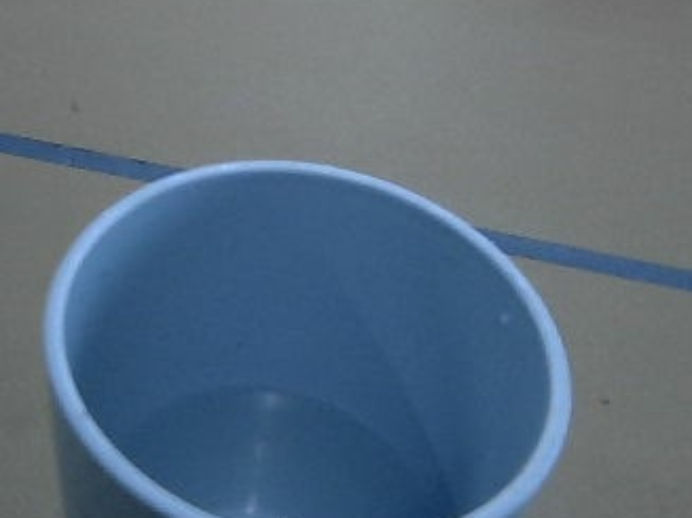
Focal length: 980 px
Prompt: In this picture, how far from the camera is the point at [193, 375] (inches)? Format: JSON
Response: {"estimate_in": 7.7}

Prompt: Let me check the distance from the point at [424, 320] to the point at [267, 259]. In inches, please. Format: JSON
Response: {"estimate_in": 1.2}

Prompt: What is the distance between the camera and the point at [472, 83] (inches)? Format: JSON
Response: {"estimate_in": 16.0}

